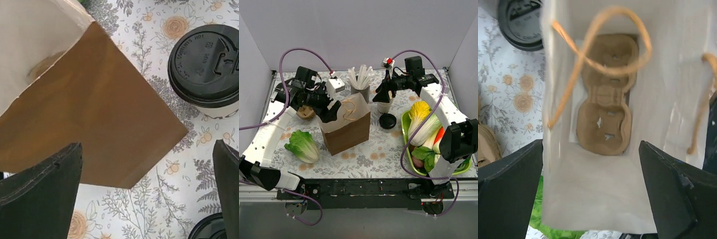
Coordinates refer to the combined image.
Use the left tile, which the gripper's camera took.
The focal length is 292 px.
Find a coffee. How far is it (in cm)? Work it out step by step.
Position in the image: (212, 68)
Endpoints: (191, 103), (235, 28)
Apparent span = √((235 − 191)² + (103 − 28)²) = 87 px
Actual span ≈ 8.5 cm
Depth = focal length × actual span / apparent span = 292 × 8.5 / 87 = 28.5 cm
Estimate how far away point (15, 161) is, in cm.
19.7
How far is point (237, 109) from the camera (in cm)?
37.5
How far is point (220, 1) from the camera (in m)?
0.44
